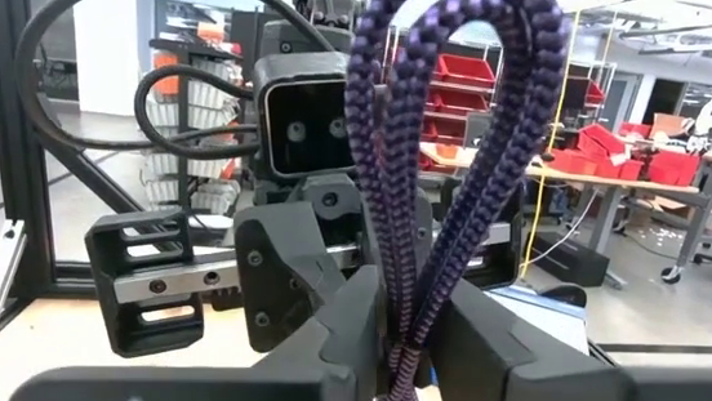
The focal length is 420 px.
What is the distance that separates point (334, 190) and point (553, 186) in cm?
389.3

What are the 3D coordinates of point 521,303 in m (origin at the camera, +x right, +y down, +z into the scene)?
(0.214, 0.133, 0.533)

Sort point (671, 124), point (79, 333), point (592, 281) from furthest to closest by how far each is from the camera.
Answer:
point (671, 124)
point (592, 281)
point (79, 333)

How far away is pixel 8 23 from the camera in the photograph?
17.05 inches

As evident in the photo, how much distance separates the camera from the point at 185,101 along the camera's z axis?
86.06 inches

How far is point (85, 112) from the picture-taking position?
4.590 m

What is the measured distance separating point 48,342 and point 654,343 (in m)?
2.500

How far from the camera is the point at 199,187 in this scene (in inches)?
96.05

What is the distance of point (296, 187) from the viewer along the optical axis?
18.3 cm

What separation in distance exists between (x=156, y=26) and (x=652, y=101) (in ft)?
17.778

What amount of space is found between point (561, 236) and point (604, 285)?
440 mm

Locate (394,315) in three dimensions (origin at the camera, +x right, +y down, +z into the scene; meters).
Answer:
(0.008, 0.025, 0.091)

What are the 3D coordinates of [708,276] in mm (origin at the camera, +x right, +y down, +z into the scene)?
(2609, 564, 3044)

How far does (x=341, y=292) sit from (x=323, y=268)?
5.2 cm

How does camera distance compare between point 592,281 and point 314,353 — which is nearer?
point 314,353

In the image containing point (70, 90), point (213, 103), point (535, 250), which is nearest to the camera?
point (213, 103)

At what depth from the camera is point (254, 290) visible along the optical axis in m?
0.160

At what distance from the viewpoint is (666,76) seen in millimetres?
4630

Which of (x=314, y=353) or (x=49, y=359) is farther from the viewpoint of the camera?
(x=49, y=359)

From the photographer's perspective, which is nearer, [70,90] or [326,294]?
[326,294]

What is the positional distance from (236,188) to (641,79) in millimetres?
4565

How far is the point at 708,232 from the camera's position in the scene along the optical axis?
9.787 ft

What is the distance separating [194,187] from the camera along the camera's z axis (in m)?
2.409
